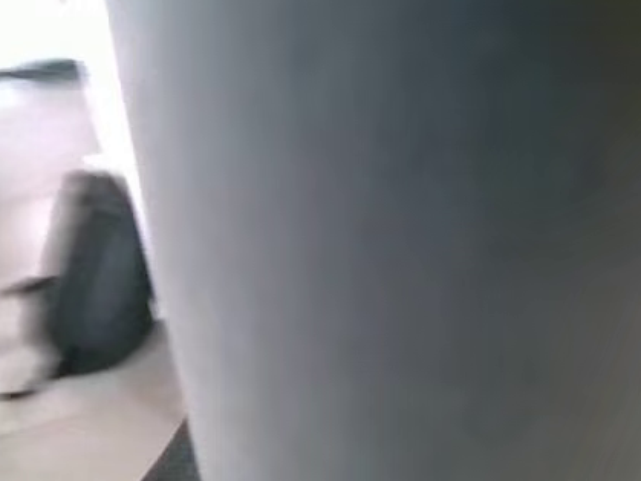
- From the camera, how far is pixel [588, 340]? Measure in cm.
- 5.3cm from the camera.
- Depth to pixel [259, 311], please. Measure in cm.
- Around 5.8cm.
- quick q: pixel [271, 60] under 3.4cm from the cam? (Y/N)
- N.
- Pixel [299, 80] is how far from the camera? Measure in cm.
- Estimated at 5.3cm.
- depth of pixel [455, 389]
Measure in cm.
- Looks like 5.5cm.
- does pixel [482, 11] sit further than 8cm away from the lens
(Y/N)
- N.
